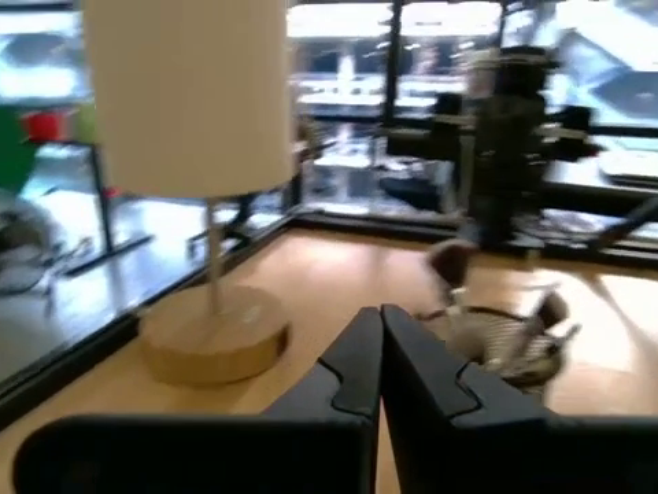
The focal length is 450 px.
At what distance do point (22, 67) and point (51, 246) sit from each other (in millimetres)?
1983

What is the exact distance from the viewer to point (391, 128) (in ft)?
3.54

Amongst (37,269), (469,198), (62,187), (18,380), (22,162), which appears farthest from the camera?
(62,187)

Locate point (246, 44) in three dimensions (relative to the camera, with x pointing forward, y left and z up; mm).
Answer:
(310, 58, 140)

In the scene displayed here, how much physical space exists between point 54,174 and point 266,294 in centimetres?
358.7

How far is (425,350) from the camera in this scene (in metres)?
0.08

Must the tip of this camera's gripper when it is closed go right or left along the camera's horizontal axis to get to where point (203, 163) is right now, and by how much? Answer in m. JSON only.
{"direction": "left", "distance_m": 0.103}

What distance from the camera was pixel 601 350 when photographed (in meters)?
0.45

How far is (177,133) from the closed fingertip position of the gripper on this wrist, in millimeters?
255

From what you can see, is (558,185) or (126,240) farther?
(126,240)

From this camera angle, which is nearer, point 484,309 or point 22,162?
point 484,309

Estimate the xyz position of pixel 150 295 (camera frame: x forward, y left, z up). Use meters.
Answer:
(0.516, 0.206, -0.056)

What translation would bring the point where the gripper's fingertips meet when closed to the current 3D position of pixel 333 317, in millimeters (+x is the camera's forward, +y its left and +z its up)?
(403, 7, -61)

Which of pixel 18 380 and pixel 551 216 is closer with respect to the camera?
pixel 18 380

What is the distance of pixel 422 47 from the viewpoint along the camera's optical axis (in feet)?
9.07

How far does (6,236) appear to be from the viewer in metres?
2.43

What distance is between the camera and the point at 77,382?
40.1cm

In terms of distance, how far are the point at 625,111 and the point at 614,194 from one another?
2156 mm

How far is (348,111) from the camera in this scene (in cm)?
311.1

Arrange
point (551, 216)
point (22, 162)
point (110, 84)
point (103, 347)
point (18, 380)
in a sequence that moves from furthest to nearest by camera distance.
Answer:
point (22, 162), point (551, 216), point (103, 347), point (18, 380), point (110, 84)

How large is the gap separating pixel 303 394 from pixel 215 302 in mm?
395

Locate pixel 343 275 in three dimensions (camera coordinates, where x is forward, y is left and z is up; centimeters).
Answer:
(62.7, -2.1, -4.0)

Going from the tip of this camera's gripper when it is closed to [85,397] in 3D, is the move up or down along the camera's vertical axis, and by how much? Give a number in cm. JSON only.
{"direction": "down", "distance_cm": 10.9}

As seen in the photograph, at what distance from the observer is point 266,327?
42.8 cm

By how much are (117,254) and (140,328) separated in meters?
2.82

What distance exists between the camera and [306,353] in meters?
0.45

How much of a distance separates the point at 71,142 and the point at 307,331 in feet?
8.60
